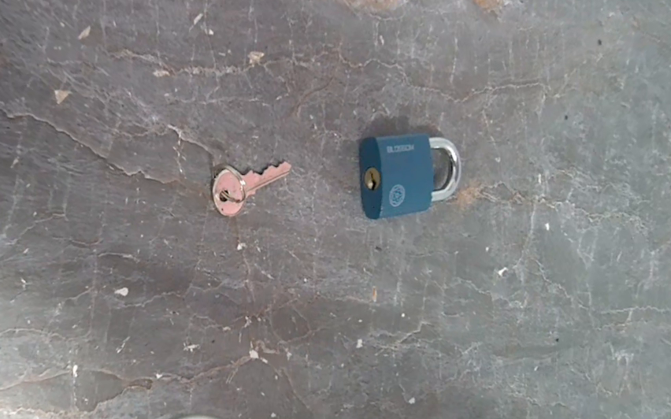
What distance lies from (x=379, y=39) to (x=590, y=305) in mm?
244

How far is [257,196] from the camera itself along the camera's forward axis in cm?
24.1

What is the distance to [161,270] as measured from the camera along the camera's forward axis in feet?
0.69

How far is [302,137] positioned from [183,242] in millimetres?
75

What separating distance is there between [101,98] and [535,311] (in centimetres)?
30.1

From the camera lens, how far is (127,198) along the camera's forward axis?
0.20 meters

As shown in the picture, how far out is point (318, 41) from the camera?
25.9cm

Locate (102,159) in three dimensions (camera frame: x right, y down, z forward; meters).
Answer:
(-0.091, -0.019, 0.193)

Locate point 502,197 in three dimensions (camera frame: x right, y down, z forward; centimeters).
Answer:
(9.1, -0.6, 35.3)

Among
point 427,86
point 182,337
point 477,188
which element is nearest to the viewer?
point 182,337

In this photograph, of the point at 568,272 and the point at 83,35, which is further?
the point at 568,272

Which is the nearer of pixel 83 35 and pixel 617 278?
pixel 83 35

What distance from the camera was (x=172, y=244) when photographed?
0.21 m

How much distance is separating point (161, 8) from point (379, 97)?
0.396ft

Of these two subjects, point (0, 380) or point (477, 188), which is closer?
point (0, 380)

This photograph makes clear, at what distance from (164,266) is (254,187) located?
2.08 inches

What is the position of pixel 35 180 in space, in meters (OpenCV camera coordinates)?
(-0.111, -0.011, 0.176)

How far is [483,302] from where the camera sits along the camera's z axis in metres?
0.35

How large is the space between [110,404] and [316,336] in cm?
10.8

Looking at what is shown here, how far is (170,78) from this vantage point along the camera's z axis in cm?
21.1

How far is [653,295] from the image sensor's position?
1.556 feet

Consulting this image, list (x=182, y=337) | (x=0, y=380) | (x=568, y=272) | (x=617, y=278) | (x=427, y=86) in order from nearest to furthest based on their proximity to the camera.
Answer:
1. (x=0, y=380)
2. (x=182, y=337)
3. (x=427, y=86)
4. (x=568, y=272)
5. (x=617, y=278)

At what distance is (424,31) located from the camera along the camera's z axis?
30.4 cm
